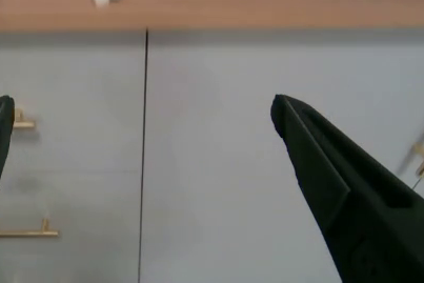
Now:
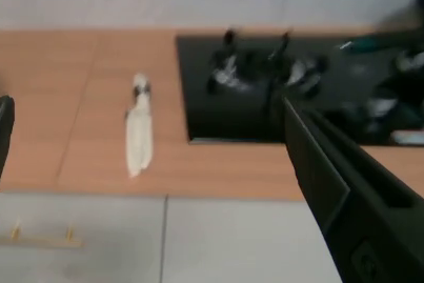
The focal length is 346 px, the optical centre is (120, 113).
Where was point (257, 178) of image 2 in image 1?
[270, 2]
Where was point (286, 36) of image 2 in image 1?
out of view
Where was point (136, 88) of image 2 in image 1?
out of view
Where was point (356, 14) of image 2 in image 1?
out of view
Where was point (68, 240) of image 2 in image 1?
[18, 123]
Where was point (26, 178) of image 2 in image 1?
out of view
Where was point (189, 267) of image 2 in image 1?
[180, 164]
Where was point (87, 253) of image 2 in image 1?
[47, 148]
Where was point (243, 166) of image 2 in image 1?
out of view
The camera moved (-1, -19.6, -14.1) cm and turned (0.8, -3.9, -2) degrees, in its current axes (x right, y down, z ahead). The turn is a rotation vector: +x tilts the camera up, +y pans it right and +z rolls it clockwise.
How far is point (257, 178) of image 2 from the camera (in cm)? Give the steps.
Match in image 1: (270, 2)
Lens distortion: small
Without the rotation = (270, 2) rotated by (-0.8, 3.9, 2) degrees = (302, 10)
Shift in y = 10 − 178 = -168 px
Pixels from centre = 10 − 113 = -103 px
Depth = (focal length × move down − pixels from centre × move ahead) ÷ shift = (346 × (-19.6) − (-103) × (-14.1)) ÷ (-168) = (-6781.6 − 1452.3) ÷ (-168) = -8233.9 ÷ (-168) = 49.0 cm
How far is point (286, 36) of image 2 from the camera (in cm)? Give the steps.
Match in image 1: out of view, so can't triangulate
Depth ≈ 80.9 cm
